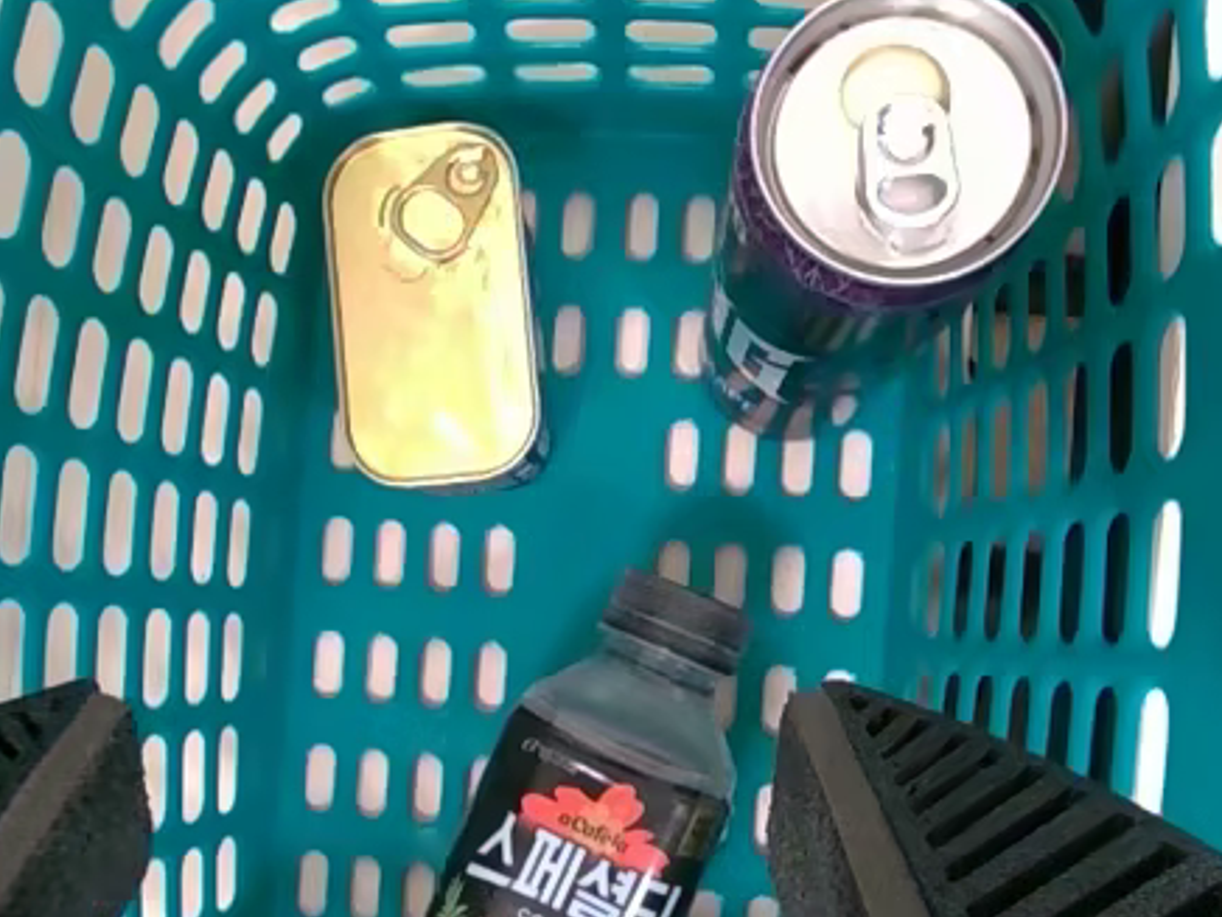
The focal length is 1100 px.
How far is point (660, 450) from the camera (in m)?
0.347
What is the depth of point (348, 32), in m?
0.304
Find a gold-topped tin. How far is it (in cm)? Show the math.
Position in the image: (438, 365)
Edge pixels: (414, 130), (449, 487)
Apparent size = sqrt((449 - 414)^2 + (487 - 130)^2) = 359 px
Actual size: about 10.1 cm
Depth = focal length * actual size / apparent size = 1100 * 10.1 / 359 = 30.9 cm
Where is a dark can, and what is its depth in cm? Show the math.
Position in the image: (901, 141)
Edge pixels: (751, 91), (956, 296)
Apparent size = sqrt((956 - 751)^2 + (296 - 91)^2) = 290 px
Actual size: about 5.2 cm
Depth = focal length * actual size / apparent size = 1100 * 5.2 / 290 = 19.7 cm
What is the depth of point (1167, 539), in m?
0.194
